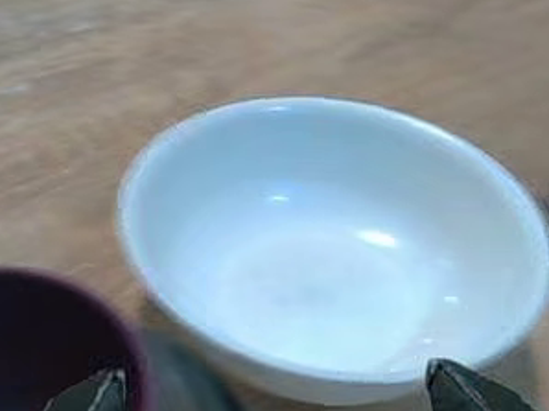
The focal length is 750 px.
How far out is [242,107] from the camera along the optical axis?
31.9 cm

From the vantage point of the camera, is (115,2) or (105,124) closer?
(105,124)

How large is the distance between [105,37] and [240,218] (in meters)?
0.209

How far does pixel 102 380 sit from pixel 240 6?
452mm

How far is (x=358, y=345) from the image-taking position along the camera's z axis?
10.97 inches

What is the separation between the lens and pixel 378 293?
0.299 metres

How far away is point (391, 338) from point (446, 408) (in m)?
0.185

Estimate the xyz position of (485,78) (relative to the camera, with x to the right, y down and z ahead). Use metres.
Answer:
(0.127, -0.076, 0.476)

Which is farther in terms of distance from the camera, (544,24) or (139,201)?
(544,24)

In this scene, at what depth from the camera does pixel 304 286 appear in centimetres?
29.7

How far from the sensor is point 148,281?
229 mm

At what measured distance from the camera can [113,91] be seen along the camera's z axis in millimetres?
416

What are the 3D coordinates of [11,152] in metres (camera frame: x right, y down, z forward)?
(-0.128, -0.026, 0.359)

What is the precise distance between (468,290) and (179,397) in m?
0.118

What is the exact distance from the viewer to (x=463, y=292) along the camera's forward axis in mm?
291

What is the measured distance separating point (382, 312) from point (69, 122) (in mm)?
194

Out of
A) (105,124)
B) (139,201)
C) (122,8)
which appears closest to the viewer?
(139,201)

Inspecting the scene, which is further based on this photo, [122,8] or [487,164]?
[122,8]

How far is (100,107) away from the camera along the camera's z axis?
400 mm

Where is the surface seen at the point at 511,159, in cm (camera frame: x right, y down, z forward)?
(12.3, -2.3, 40.7)

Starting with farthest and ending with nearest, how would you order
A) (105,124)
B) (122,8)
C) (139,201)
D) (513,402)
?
(122,8) > (105,124) > (139,201) > (513,402)

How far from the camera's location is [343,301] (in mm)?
295

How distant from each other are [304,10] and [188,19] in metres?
0.082
